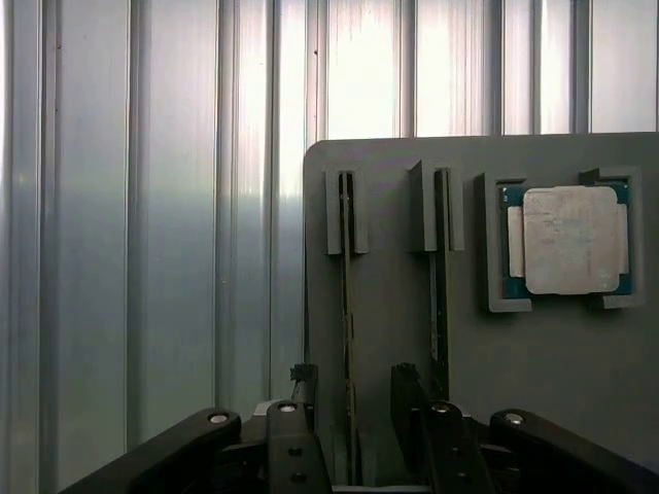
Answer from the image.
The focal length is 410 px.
**How wide is the square silver processor chip at (573, 244), so I know how far to open the claw, in millimetres? Reply in plain English.**
The estimated width of the square silver processor chip at (573, 244) is 39 millimetres.

**distance from camera to the square silver processor chip at (573, 244), in millimetres? Reply in plain English.**
The range from the camera to the square silver processor chip at (573, 244) is 160 millimetres.

